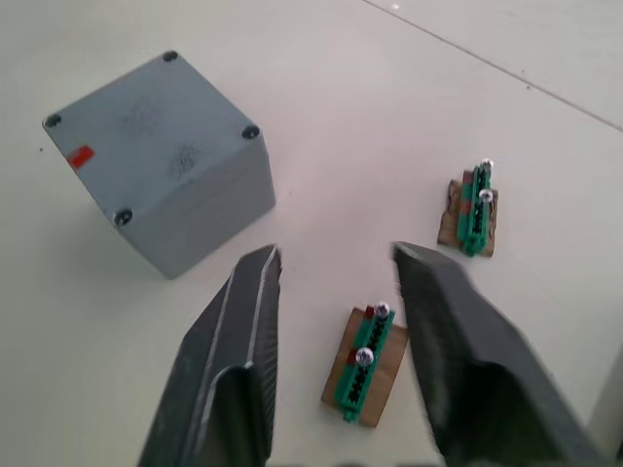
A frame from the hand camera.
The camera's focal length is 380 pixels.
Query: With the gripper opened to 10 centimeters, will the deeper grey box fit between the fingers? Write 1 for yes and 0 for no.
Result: 1
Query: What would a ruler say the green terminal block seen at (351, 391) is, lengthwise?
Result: It comes to about 4.9 centimeters.
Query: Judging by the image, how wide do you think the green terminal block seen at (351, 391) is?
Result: Something like 1.2 centimeters.
